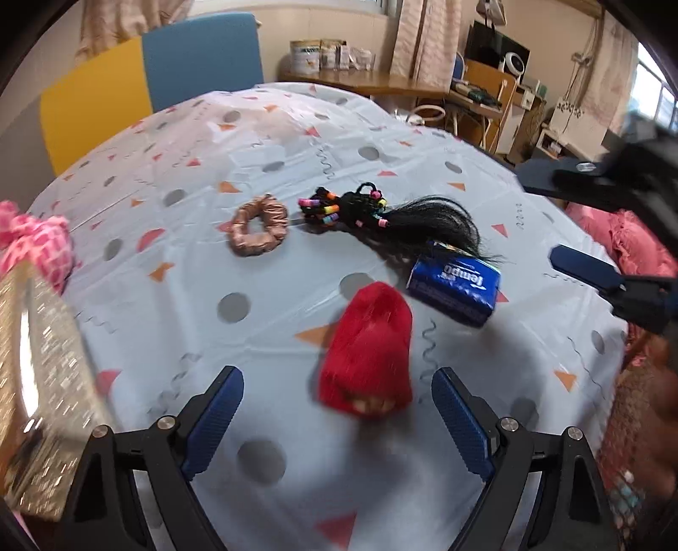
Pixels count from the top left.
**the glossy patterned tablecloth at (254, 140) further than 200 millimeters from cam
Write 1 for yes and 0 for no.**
1

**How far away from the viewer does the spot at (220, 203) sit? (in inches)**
10

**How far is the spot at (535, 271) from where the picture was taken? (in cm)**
23

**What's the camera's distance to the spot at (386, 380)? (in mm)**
137

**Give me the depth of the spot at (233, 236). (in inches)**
9

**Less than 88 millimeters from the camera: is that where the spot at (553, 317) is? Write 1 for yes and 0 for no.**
0

